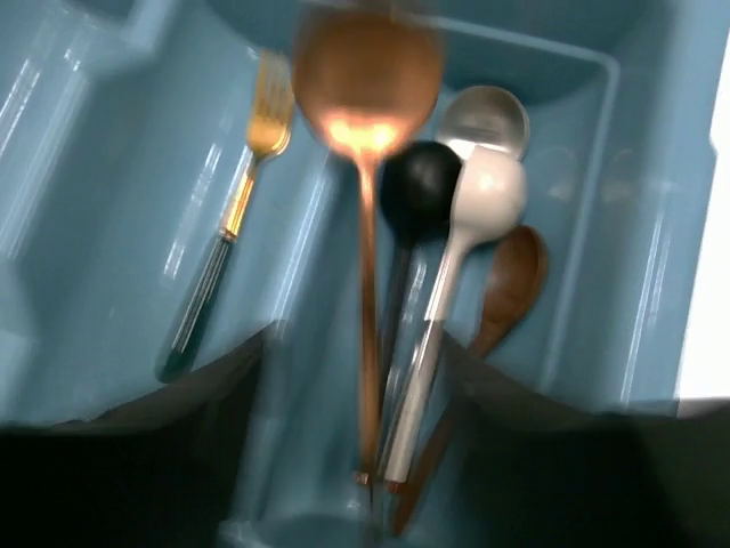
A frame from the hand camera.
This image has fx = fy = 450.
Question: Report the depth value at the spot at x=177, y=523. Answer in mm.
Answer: 74 millimetres.

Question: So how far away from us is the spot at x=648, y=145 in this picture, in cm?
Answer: Maybe 16.3 centimetres.

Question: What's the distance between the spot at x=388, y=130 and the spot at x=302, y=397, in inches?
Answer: Roughly 4.7 inches in a straight line.

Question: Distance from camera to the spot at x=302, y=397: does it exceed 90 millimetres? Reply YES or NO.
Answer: YES.

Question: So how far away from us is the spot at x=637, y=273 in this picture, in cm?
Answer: The depth is 15.2 centimetres.

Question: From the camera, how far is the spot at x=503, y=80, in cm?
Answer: I'd say 23.0 centimetres.

